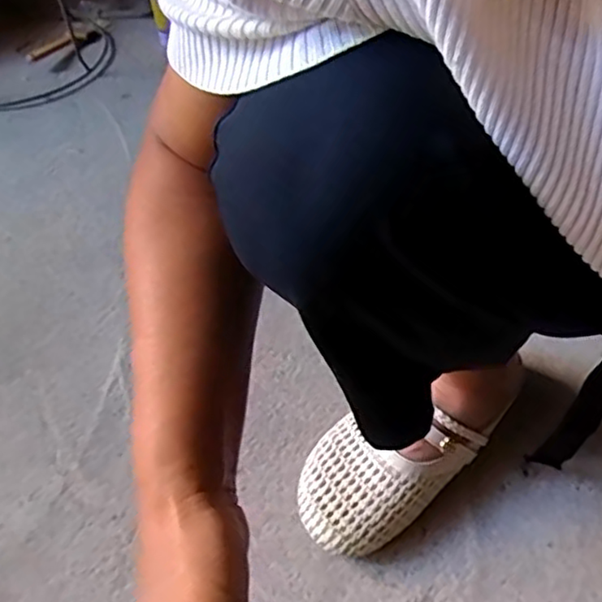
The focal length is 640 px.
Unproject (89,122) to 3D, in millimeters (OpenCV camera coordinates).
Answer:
(-313, -266, 939)

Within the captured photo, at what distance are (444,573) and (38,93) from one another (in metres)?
0.860

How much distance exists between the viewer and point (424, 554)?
1.799 feet

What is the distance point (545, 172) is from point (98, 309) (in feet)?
1.967

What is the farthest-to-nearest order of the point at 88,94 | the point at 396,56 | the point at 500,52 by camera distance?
the point at 88,94, the point at 396,56, the point at 500,52

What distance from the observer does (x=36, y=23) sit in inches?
46.04

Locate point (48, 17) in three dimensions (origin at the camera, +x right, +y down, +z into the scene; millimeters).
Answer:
(-481, -541, 1198)

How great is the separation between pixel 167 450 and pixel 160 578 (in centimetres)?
5.0

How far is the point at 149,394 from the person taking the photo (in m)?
0.298

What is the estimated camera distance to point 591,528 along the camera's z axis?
1.826 feet

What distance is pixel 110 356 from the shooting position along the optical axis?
2.220ft

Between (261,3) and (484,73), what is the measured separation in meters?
0.077

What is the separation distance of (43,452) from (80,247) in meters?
0.263

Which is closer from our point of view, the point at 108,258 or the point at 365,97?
the point at 365,97

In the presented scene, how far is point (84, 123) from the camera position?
3.070ft

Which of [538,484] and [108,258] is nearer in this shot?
[538,484]

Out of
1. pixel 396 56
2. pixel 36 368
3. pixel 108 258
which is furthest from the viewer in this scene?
pixel 108 258

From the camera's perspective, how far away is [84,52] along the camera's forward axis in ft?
3.360

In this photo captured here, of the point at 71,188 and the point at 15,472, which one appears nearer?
the point at 15,472

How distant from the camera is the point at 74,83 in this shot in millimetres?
990

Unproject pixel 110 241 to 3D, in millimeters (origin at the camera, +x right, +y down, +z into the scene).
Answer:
(-229, -72, 770)

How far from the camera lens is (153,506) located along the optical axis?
26.9 cm
